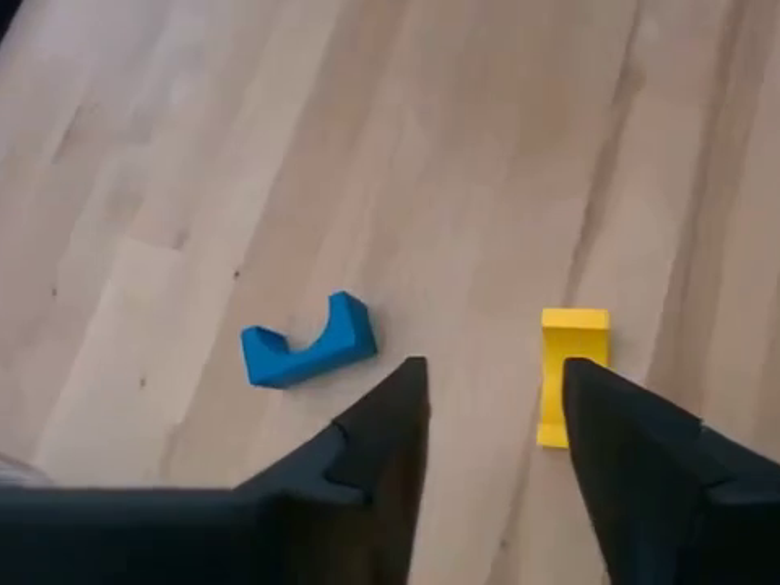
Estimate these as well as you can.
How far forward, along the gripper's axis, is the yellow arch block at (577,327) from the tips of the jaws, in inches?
4.7 inches in the pointing direction.
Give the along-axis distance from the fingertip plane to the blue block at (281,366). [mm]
Around 138 millimetres forward.
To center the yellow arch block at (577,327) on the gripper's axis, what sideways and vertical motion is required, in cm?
It's 4.9 centimetres right and 3.7 centimetres down in the gripper's frame.
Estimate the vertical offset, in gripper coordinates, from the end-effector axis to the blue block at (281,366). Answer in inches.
The TCP, moving up or down in the tool frame to center on the blue block at (281,366), needs to go 2.6 inches down.
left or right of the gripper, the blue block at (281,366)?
Looks like left.
